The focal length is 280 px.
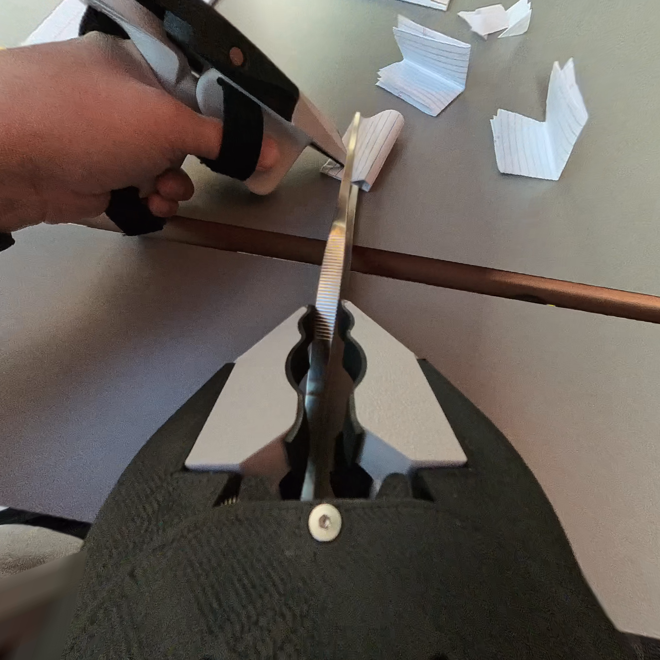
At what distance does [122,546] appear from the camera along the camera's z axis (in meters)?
0.05

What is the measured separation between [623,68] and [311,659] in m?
0.47

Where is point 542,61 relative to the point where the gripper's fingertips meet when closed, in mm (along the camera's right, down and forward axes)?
(204, -243, 111)

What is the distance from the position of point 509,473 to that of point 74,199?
19.9 cm

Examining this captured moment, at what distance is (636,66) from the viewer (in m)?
0.27

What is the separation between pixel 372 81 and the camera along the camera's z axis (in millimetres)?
245

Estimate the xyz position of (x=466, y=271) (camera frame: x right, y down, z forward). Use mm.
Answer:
(92, -40, 186)

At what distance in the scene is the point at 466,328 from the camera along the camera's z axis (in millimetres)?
170

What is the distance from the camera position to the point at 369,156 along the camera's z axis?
8.03 inches

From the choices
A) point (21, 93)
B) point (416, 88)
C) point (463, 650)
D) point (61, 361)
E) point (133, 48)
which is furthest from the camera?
point (416, 88)

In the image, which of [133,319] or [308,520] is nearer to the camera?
[308,520]

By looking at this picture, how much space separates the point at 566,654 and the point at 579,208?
10.41 inches

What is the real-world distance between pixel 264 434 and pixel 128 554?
0.103ft

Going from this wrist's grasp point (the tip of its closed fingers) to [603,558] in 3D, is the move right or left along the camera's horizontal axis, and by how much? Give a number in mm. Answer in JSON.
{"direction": "right", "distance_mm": 133}

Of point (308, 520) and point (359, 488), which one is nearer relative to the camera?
point (308, 520)

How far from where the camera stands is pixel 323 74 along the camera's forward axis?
24.6 cm

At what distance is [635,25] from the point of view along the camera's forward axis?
11.47 inches

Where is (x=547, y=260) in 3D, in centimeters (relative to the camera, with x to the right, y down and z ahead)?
(14.8, -4.8, 18.9)

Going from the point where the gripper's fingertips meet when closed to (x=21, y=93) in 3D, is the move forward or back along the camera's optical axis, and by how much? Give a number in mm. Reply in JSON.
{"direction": "back", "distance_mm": 56}

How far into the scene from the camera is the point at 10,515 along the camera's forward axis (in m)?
0.13

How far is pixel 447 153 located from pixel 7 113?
24.8 cm

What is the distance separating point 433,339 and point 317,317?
7.4 centimetres

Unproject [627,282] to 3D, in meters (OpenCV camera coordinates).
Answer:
(0.199, -0.032, 0.185)

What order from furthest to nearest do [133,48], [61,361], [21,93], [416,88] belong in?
[416,88]
[61,361]
[133,48]
[21,93]

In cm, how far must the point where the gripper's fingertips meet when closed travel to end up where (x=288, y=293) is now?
3.4

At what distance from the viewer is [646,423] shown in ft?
0.51

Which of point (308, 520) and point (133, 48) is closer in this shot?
point (308, 520)
